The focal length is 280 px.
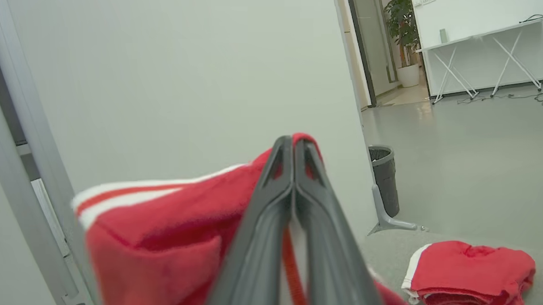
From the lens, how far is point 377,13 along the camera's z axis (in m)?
3.94

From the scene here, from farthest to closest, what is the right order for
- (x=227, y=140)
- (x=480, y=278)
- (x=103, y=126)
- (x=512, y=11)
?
(x=512, y=11) → (x=227, y=140) → (x=103, y=126) → (x=480, y=278)

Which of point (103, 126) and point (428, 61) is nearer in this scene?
point (103, 126)

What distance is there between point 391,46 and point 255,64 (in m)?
4.10

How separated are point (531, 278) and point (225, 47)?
0.73 m

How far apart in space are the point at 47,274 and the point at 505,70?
4.25 metres

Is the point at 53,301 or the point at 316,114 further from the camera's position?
the point at 316,114

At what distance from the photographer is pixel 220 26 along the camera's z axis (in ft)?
2.22

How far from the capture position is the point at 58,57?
47.4 cm

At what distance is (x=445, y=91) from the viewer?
11.085 feet

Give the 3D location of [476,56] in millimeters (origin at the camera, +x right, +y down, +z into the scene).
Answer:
(2432, -1133, 3085)

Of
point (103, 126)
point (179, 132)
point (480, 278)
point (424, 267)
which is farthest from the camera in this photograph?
point (179, 132)

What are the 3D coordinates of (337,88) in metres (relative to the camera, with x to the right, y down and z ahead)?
(0.239, -0.232, 0.988)

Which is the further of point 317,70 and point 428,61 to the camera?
point 428,61

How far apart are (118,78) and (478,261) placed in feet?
2.34

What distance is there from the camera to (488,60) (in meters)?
3.05

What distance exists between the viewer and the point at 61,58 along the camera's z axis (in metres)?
0.48

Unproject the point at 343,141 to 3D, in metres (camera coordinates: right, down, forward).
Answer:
(0.262, -0.043, 1.008)

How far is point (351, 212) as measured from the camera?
3.416 ft

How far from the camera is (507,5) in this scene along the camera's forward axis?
2.67m

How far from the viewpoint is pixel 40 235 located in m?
0.47

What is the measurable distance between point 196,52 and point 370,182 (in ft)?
2.74

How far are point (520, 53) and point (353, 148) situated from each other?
3.36 meters
